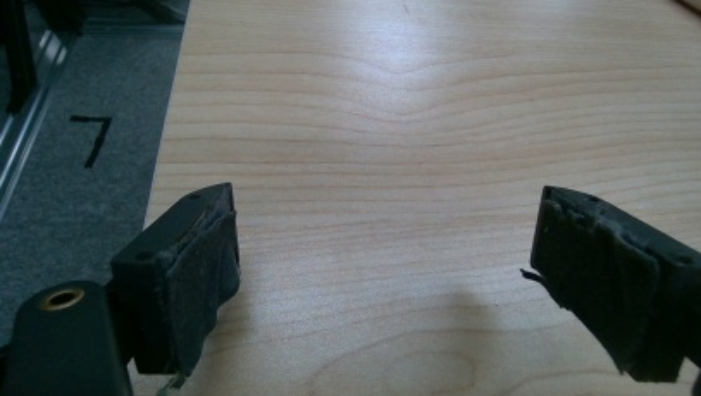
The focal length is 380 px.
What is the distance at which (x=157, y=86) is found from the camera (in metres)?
1.035

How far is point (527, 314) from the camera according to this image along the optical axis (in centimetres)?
11.0

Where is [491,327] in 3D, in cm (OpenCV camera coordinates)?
(4.0, 3.7, 10.7)

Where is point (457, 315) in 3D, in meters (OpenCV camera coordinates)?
(0.031, 0.034, 0.107)

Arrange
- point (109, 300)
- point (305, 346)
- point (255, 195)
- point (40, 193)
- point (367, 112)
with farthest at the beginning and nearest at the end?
point (40, 193), point (367, 112), point (255, 195), point (305, 346), point (109, 300)

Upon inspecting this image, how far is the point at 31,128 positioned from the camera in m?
0.914

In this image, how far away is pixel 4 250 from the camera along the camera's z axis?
75.2 centimetres

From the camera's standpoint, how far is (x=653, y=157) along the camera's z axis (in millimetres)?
153

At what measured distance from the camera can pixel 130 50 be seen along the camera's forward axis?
3.615ft

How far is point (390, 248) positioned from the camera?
116 millimetres

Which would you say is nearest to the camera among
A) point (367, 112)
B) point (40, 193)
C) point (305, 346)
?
point (305, 346)

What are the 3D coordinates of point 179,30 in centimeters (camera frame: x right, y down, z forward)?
(-54.0, -53.2, 117.6)

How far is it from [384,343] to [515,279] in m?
0.047

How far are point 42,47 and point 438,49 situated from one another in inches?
52.48

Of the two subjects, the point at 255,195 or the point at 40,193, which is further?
the point at 40,193

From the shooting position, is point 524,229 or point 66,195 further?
point 66,195

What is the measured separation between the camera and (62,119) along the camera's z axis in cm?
93.8

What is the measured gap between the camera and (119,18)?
1.179 meters

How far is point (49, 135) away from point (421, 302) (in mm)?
1123

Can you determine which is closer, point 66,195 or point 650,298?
point 650,298

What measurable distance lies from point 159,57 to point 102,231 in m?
0.577

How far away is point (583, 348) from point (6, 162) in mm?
1150

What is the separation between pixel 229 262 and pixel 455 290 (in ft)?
0.216
